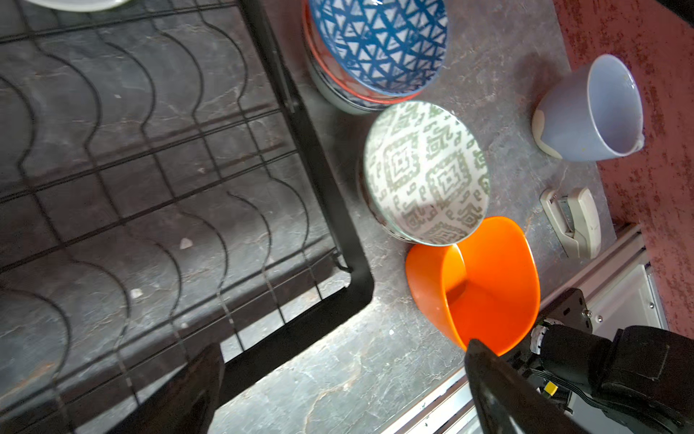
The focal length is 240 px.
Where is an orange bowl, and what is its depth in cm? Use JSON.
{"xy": [473, 282], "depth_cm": 29.3}
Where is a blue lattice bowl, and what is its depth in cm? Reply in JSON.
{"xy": [386, 38], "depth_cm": 22.4}
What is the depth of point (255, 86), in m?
0.229
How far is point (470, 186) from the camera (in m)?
0.225
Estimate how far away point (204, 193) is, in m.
0.210
